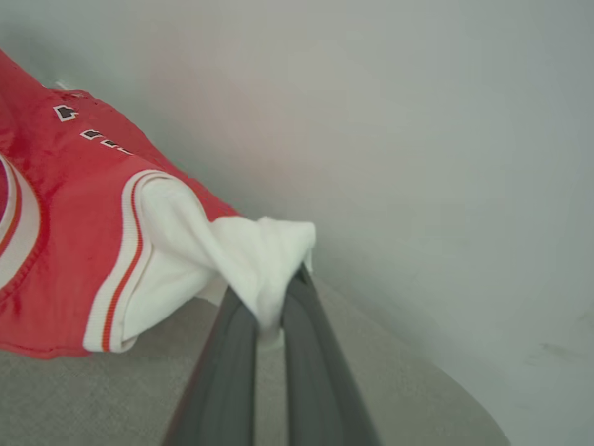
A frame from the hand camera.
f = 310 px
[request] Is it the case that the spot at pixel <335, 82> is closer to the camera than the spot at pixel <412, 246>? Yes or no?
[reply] Yes
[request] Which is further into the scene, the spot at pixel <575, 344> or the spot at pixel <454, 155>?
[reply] spot at pixel <575, 344>
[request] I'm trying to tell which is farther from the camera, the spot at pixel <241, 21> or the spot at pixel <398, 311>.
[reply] spot at pixel <398, 311>
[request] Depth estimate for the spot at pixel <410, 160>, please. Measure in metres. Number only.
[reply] 0.36
